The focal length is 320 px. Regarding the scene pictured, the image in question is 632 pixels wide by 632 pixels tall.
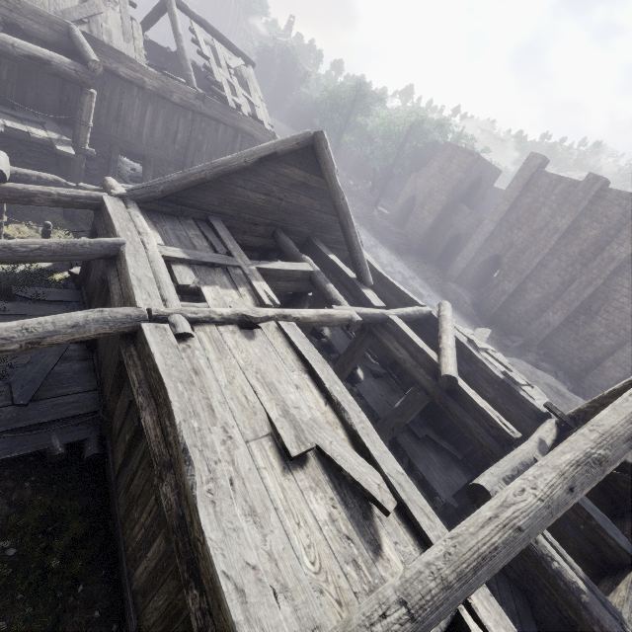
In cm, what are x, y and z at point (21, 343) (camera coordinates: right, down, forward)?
(-375, 35, 402)

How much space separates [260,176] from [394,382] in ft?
28.1

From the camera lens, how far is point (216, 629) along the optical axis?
9.17 feet

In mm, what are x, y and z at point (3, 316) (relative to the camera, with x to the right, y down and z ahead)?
(-7132, 11, 7211)

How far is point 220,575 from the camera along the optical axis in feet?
9.23

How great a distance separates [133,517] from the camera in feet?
15.3

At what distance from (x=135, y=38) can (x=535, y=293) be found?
30.4m

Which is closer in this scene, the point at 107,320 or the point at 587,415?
the point at 107,320

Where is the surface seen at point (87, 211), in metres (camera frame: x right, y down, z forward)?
(-9.74, -4.44, 13.46)

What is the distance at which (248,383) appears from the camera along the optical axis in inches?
188

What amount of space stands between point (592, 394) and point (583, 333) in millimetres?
4438

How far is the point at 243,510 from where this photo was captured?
3.39 metres

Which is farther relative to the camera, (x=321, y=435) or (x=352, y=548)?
(x=321, y=435)

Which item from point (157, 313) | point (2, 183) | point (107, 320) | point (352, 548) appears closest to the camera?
point (352, 548)

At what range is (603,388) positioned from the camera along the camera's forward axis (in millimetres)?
22250

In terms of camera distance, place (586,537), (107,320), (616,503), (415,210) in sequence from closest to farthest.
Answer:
(107,320)
(586,537)
(616,503)
(415,210)

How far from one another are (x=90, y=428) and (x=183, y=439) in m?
3.87

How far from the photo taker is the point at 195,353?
15.8 feet

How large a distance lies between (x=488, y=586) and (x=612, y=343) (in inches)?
846

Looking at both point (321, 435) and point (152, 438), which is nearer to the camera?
point (152, 438)

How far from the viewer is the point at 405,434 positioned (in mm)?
10031

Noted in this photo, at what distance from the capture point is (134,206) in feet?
24.5

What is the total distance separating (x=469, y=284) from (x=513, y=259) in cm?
447
